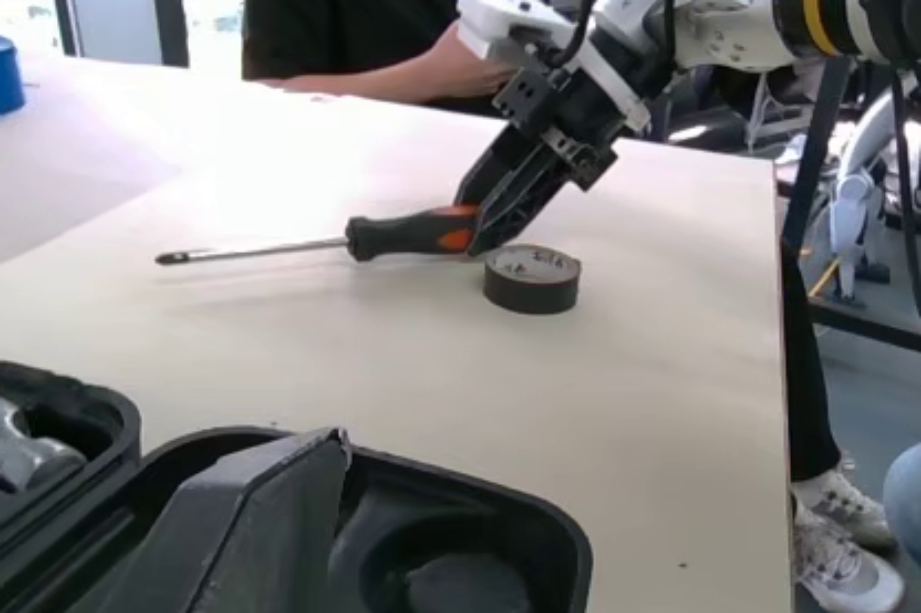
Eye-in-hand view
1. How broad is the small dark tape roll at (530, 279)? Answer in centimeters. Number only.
4.7
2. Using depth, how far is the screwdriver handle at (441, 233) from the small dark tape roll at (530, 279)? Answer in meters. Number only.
0.071
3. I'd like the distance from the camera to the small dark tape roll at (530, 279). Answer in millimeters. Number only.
439
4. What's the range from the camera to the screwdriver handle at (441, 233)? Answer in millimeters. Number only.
479
